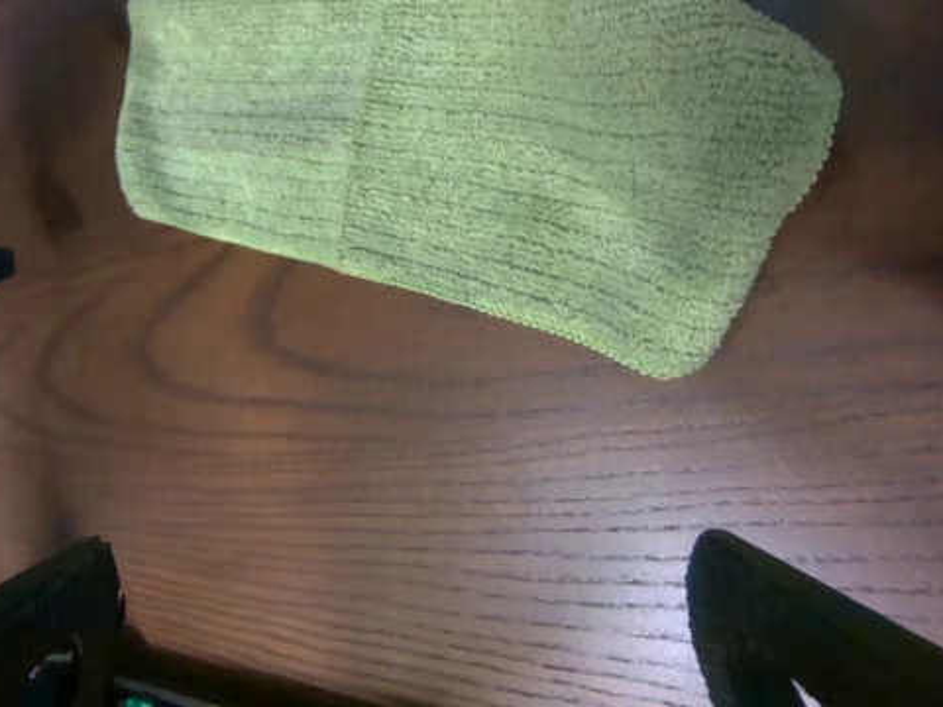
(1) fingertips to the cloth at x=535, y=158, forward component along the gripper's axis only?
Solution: 5.1in
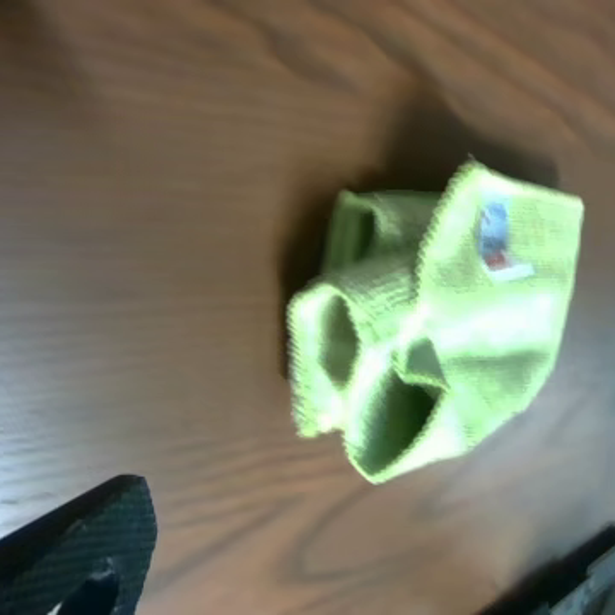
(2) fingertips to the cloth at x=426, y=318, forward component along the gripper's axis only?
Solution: 4.1in
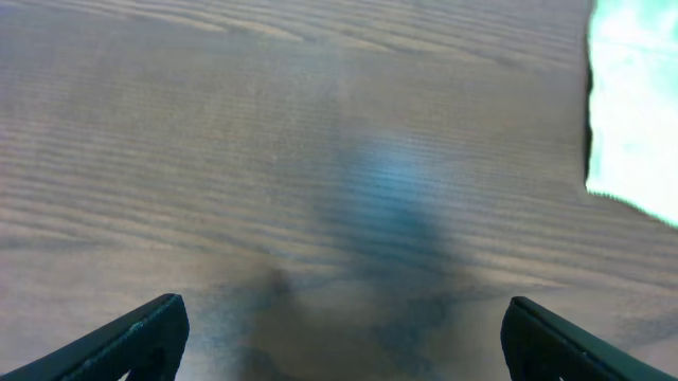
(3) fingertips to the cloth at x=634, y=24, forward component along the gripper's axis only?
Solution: 11.3in
